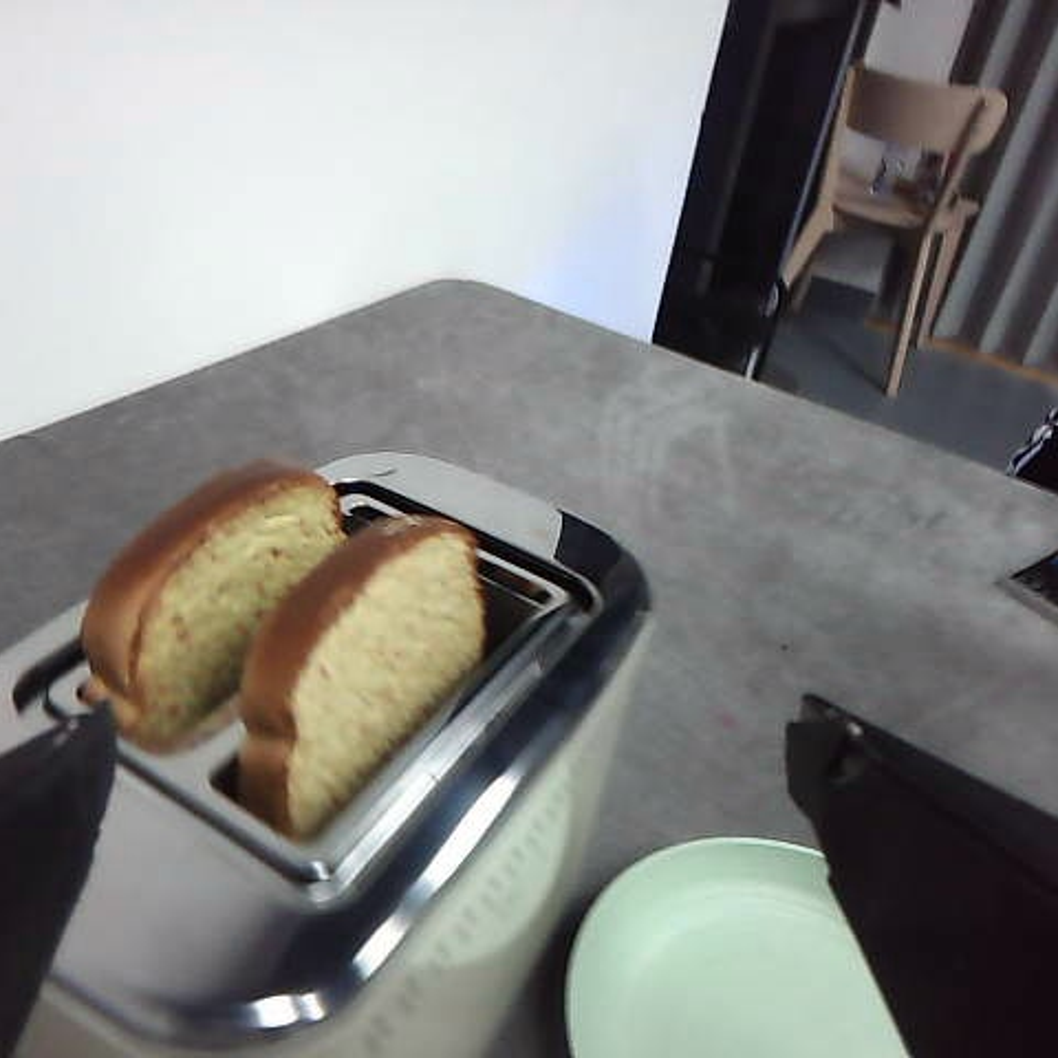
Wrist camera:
**Of the plate @ 717,948 and the toaster @ 389,935, which has the smaller depth? Return JSON.**
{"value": "toaster"}

**how far away is the bread @ 375,638 from the camera in this shot
Use cm. Return JSON.**
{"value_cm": 29.6}

**Can you estimate how long the bread @ 375,638 is? Use cm. Return JSON.**
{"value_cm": 10.5}

